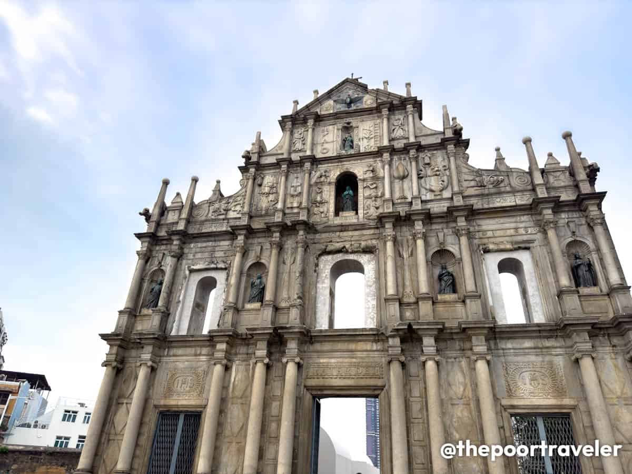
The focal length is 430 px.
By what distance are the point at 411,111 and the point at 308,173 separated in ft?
16.0

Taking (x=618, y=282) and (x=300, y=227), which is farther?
(x=300, y=227)

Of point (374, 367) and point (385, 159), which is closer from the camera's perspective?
point (374, 367)

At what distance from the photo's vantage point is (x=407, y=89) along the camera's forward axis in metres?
17.9

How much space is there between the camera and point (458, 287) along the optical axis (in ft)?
42.6

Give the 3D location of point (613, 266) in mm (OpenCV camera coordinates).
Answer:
(8367, 823, 11969)

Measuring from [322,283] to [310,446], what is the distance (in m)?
4.90

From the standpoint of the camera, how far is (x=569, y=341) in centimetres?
1132

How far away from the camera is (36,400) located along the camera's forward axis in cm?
4009

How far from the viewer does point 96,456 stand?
1245 centimetres

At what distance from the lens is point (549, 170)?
47.2ft

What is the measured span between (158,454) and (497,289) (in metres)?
11.2

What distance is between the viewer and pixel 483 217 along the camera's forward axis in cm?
1405

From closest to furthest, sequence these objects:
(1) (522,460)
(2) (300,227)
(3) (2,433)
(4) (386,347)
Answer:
(1) (522,460), (4) (386,347), (2) (300,227), (3) (2,433)

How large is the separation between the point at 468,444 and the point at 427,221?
6.76m

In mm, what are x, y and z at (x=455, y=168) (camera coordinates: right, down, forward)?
(4954, -2444, 15125)

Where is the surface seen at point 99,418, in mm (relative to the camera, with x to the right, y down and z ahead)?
(-6533, 5483, 12852)

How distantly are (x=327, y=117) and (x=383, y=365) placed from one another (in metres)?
10.8

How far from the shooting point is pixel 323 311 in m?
13.7

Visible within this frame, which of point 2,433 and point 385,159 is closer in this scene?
point 385,159

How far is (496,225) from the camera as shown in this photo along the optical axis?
545 inches

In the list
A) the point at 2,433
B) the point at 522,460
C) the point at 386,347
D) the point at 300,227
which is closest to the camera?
the point at 522,460

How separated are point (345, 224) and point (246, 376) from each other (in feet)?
19.7
